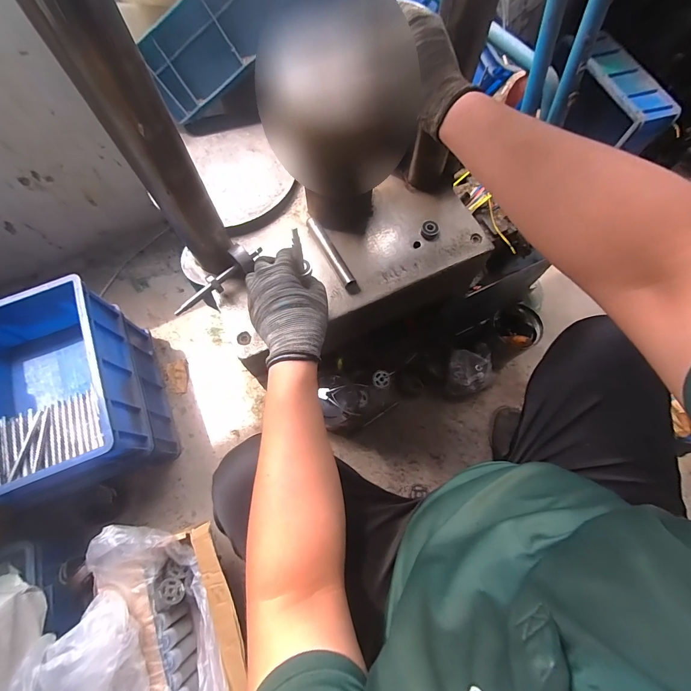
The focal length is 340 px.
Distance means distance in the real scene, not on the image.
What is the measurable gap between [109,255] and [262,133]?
30.02 inches

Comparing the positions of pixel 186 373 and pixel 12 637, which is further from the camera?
pixel 186 373

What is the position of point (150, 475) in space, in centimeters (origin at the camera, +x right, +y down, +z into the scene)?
(-47.1, 31.4, 82.8)

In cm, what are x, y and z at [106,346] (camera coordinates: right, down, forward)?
(-51.5, 0.2, 73.9)

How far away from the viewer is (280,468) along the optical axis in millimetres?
365

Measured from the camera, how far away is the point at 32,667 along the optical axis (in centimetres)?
56.3

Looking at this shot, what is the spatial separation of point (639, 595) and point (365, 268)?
0.477 metres

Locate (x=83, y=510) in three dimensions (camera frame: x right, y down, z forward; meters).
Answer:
(-0.586, 0.369, 0.769)

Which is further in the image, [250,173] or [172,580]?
[172,580]

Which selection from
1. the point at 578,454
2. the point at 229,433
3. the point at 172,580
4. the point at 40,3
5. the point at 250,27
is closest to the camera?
the point at 40,3

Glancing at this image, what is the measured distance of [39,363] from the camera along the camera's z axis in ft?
2.657

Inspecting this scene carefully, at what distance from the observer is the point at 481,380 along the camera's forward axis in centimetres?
89.5

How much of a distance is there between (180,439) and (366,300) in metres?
0.651

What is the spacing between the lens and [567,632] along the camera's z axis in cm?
20.9

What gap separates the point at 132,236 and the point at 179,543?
902 mm

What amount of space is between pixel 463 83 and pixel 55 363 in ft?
3.242

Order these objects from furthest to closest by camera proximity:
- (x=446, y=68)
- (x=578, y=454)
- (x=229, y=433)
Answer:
(x=229, y=433) > (x=578, y=454) > (x=446, y=68)

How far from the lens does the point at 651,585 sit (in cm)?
20.6

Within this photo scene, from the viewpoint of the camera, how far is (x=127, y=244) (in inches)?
43.20

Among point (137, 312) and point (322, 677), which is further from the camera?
point (137, 312)

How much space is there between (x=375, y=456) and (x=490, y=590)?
1.973ft

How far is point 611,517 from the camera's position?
0.275 m

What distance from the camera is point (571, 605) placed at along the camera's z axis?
0.227 metres
